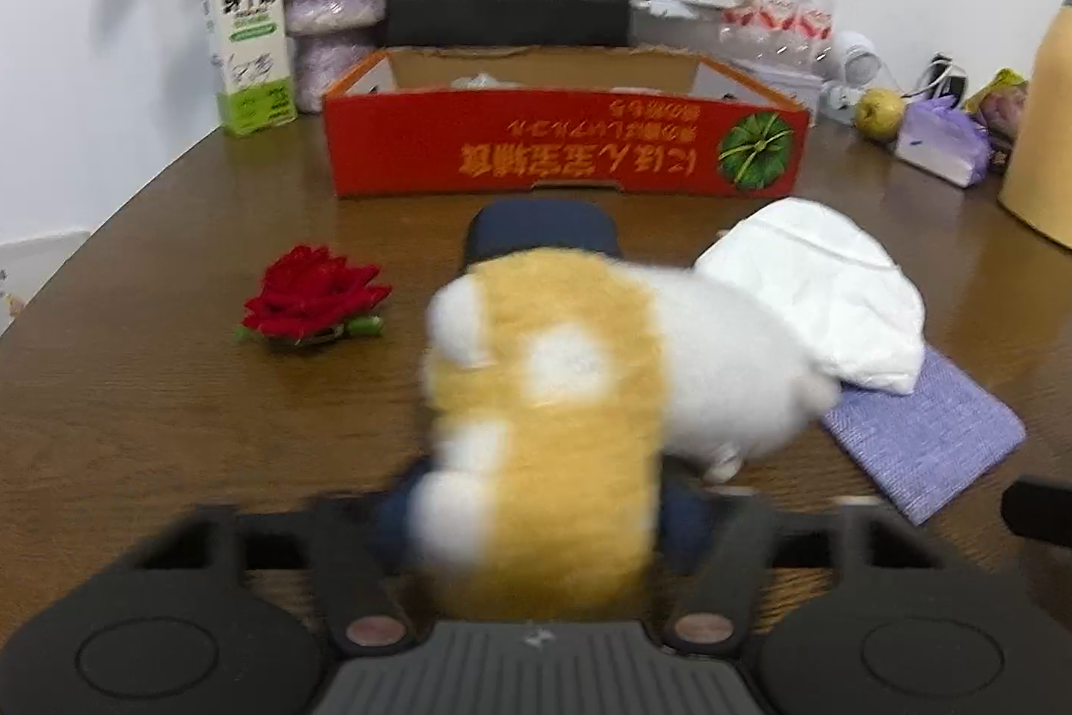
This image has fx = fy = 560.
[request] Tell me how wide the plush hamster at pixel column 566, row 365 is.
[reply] Probably around 0.07 meters.
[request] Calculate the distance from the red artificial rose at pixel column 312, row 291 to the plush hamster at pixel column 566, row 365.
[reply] roughly 0.13 meters
